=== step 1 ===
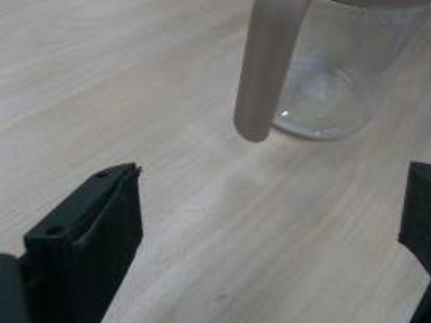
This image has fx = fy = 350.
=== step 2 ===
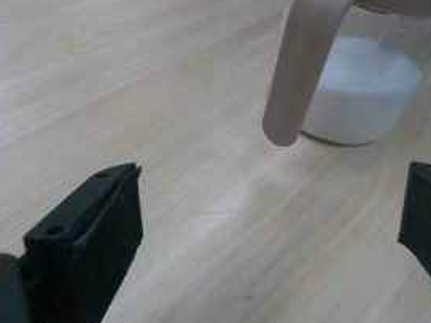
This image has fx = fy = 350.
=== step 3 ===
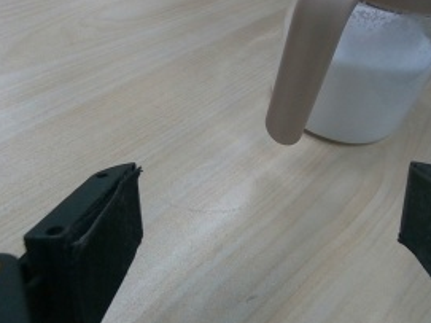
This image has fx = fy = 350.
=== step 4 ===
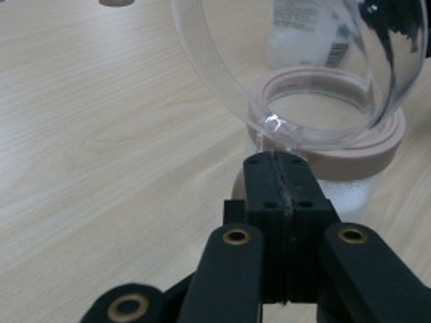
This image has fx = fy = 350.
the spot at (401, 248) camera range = 218 mm
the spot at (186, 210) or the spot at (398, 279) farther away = The spot at (186, 210)
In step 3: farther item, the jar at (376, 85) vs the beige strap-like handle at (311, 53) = The jar
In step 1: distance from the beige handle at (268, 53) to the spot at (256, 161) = 65 mm
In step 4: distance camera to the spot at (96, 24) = 442 mm
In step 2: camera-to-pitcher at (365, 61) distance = 144 mm
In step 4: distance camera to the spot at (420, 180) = 261 mm
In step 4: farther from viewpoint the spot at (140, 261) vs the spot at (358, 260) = The spot at (140, 261)
